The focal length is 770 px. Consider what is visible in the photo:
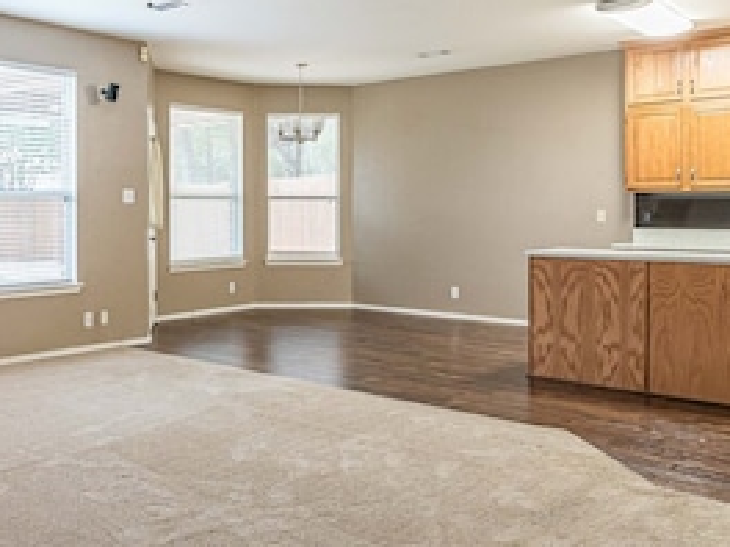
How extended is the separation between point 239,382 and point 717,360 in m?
3.02

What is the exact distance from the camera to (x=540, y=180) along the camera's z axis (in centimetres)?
835

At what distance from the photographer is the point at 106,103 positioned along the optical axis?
6.30 metres

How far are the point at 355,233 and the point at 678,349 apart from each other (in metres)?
4.77

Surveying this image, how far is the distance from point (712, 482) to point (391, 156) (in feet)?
19.7

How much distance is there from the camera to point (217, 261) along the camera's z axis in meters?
8.96

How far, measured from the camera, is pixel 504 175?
28.1ft

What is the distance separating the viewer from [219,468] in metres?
3.66

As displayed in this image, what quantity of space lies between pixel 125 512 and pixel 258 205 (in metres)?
6.56

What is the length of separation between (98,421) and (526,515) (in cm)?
236

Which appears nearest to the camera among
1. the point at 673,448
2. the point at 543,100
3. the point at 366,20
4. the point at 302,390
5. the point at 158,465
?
the point at 158,465

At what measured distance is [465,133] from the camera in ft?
28.8

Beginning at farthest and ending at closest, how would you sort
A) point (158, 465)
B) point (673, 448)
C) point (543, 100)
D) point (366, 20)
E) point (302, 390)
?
point (543, 100), point (366, 20), point (302, 390), point (673, 448), point (158, 465)

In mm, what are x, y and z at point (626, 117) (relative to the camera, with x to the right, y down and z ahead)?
(2300, -1463, 7570)

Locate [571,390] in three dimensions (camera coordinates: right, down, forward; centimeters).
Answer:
(132, 77, 568)

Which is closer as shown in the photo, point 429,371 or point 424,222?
point 429,371

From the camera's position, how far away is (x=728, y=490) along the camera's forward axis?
3809mm

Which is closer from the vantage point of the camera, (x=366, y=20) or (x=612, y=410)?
(x=612, y=410)

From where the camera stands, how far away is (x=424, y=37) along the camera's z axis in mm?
6985

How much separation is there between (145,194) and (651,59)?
15.4 ft

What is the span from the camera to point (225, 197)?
356 inches

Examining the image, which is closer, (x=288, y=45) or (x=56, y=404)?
(x=56, y=404)

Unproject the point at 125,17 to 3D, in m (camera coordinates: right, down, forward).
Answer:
(-1.90, -2.04, 5.73)
